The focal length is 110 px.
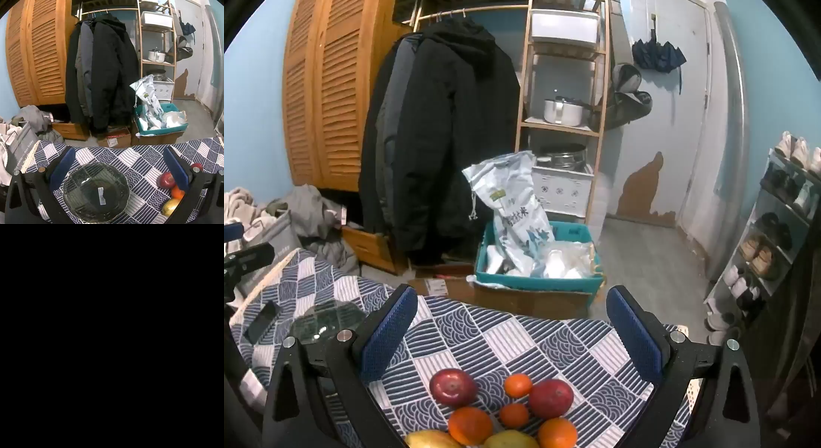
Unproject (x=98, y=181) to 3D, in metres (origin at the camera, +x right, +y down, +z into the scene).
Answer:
(-0.057, 0.276, 0.353)

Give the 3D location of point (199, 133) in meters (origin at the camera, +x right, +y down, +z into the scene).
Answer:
(1.046, 0.249, 0.933)

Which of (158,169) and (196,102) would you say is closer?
(158,169)

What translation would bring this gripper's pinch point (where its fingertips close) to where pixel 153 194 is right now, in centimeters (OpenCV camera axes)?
(13.6, 25.5, 14.2)

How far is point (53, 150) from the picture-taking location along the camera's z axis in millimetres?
468

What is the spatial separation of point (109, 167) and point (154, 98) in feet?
1.844

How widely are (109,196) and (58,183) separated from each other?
0.336m

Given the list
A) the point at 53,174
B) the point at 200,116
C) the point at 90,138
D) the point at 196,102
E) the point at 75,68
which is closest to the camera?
the point at 53,174

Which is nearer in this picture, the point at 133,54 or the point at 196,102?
the point at 133,54

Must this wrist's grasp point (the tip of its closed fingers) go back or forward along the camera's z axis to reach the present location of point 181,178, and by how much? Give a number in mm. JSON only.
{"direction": "back", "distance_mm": 69}

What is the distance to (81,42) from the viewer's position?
0.514 meters

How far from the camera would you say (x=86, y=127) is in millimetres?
956

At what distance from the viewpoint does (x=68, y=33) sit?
1.695 ft

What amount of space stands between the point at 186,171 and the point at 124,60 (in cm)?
63.6

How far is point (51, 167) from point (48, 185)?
1.7cm

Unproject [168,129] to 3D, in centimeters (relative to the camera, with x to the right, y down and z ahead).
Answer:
(34.9, 10.4, 58.1)

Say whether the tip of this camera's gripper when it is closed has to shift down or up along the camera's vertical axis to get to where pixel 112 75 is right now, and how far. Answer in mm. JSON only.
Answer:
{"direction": "up", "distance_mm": 242}

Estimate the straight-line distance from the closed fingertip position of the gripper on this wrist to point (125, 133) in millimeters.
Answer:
745

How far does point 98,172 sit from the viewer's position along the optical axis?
385 millimetres

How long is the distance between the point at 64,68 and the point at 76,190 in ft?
2.277

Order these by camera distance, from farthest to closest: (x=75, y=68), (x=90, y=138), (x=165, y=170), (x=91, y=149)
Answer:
(x=90, y=138)
(x=75, y=68)
(x=91, y=149)
(x=165, y=170)

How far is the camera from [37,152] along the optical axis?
447 mm

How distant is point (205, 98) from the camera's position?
51.57 inches

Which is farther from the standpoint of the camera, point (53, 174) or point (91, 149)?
point (91, 149)

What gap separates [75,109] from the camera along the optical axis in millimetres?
684

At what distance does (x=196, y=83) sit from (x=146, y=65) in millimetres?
1274

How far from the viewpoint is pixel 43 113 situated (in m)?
0.865
